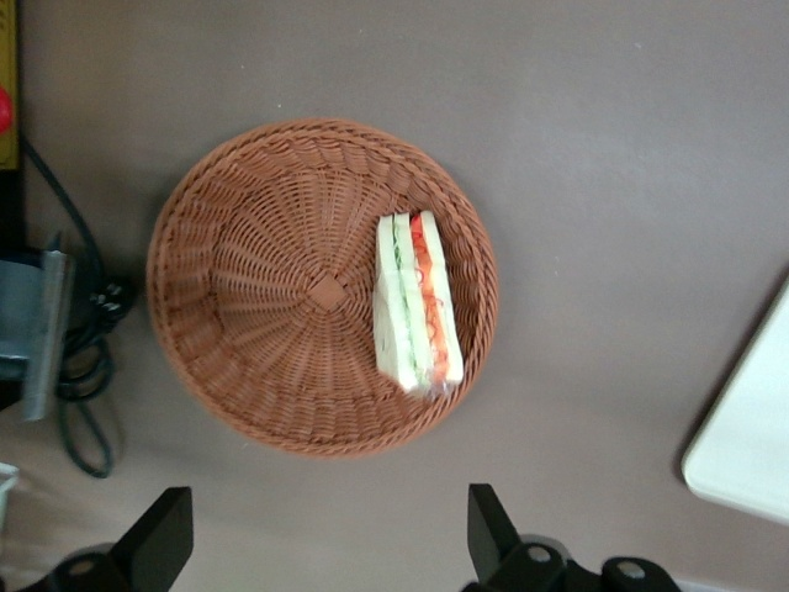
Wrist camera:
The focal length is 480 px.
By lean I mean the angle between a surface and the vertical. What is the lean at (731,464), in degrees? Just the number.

89

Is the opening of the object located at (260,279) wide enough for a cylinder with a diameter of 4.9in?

yes

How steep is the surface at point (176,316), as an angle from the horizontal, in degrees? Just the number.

62

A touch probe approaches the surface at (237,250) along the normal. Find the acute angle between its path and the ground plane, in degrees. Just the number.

88

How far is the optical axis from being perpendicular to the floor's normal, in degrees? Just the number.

75

